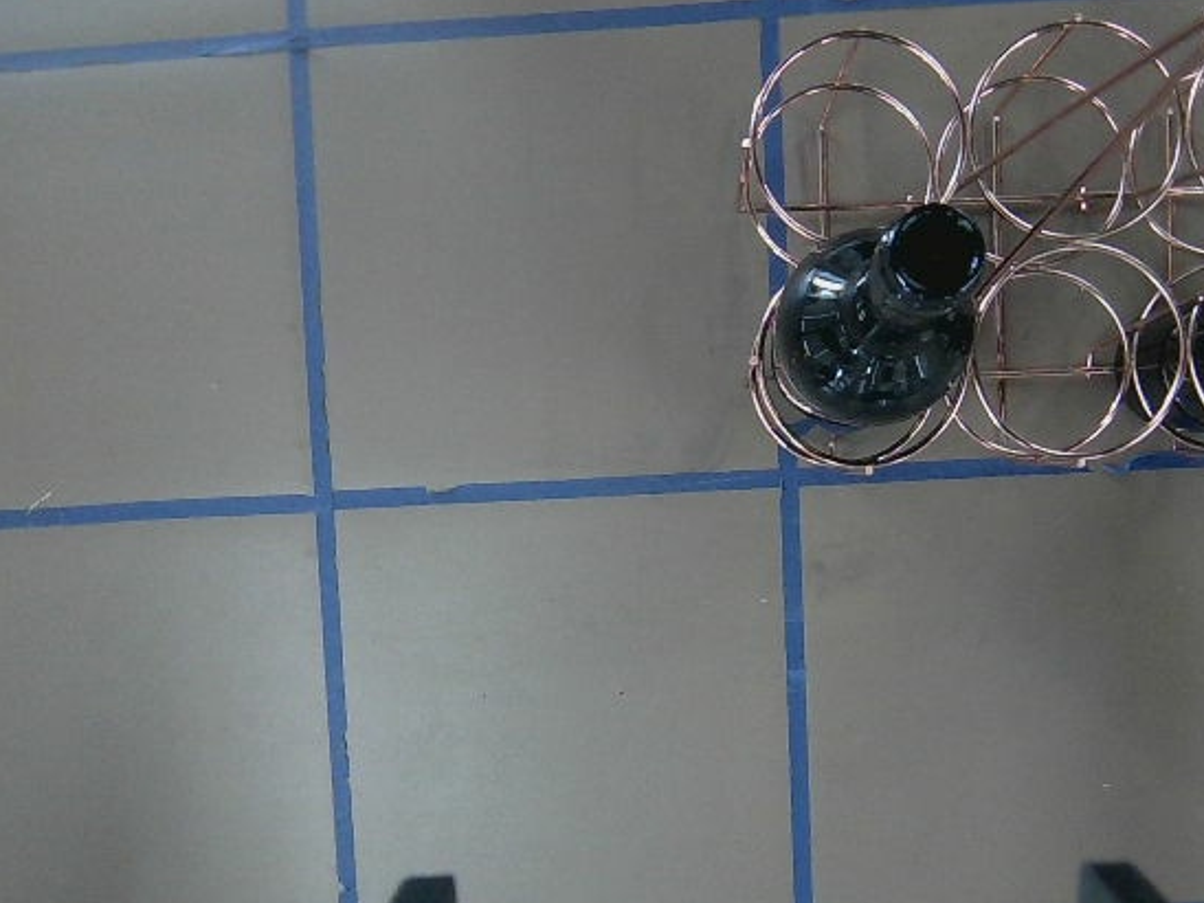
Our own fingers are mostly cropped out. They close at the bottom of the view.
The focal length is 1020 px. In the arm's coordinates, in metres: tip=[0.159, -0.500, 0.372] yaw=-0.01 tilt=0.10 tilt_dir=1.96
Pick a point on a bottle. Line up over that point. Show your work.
Bottle: pixel (917, 264)
Where the gripper would land: (740, 626)
Offset right in the image ≈ 0.046 m
Offset up in the image ≈ 0.125 m
Image right, in the arm's axes = (cos(yaw), sin(yaw)) = (cos(-0.01), sin(-0.01)) = (1.000, -0.010)
Image up, in the arm's axes = (-sin(yaw), cos(yaw)) = (0.010, 1.000)
Move = offset right × image right + offset up × image up = 0.046 × (1.000, -0.010) + 0.125 × (0.010, 1.000) = (0.047, 0.125) m
New position = tip + move = (0.159, -0.500) + (0.047, 0.125) = (0.206, -0.375) m
Length of the move = √(0.047² + 0.125²) = 0.134 m
Lined up already (within 0.02 m)? 0.134 ≥ 0.02, so no
